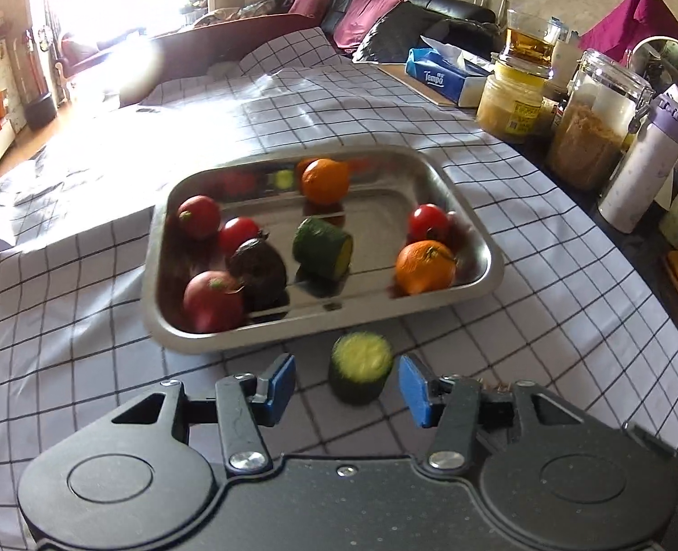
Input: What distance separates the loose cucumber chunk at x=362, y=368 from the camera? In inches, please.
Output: Approx. 6.6 inches
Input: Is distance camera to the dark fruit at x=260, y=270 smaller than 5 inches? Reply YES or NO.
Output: NO
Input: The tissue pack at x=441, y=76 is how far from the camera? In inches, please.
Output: Approx. 18.3 inches
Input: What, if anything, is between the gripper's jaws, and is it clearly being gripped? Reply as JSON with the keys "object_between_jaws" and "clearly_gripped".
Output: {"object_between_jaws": "green cucumber-like chunk", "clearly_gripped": false}
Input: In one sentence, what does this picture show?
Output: It shows a gripper's open jaws around a green chunk on a checked tablecloth, in front of a metal tray of assorted fruit and vegetables.
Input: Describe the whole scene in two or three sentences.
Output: A black gripper with blue-padded jaws reaches over a table covered with a white cloth with a dark grid pattern, its open jaws on either side of a green cucumber-like chunk. Beyond it is a metal tray holding orange and red fruit or vegetables, a dark rounded item and another green chunk. Jars, a blue tissue box and a pale bottle stand at the right, with a sofa and bright light in the background.
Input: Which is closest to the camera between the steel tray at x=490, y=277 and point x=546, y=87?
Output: The steel tray at x=490, y=277
